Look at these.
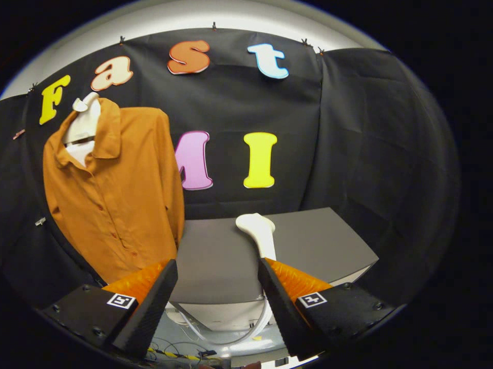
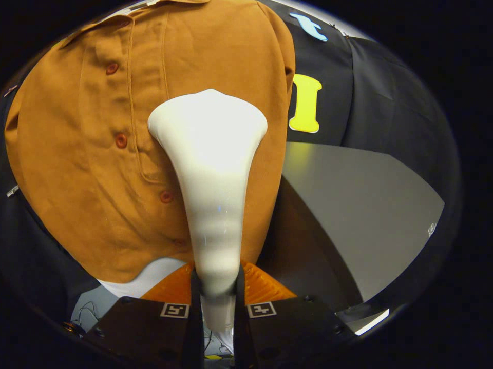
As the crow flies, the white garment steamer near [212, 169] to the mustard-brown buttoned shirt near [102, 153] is 118 mm.
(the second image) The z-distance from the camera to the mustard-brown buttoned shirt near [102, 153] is 115 mm.
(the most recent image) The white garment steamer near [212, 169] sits 102 mm from the camera.
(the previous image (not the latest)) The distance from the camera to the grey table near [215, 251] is 380 mm.
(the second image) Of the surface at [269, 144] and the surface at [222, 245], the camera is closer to the surface at [222, 245].
